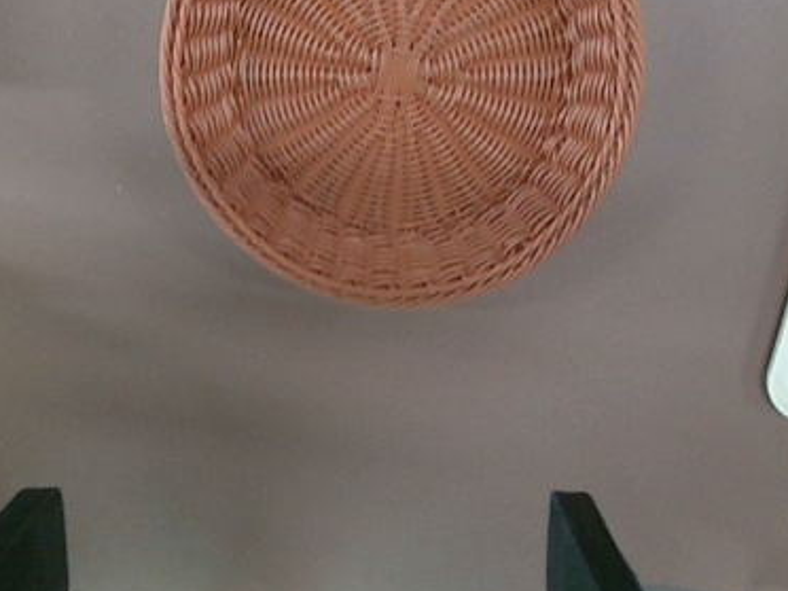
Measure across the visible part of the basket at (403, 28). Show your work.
Actual size: about 29.0 cm
Opposite edges: (162, 61), (642, 61)
Apparent size = 642 - 162 = 480 px
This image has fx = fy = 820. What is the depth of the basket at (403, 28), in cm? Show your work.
Depth = focal length * actual size / apparent size = 820 * 29.0 / 480 = 49.5 cm
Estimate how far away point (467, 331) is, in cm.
60.1
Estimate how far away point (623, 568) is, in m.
0.12
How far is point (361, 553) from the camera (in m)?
0.66
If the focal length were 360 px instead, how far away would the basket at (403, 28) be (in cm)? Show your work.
Depth = focal length * actual size / apparent size = 360 * 29.0 / 480 = 21.8 cm
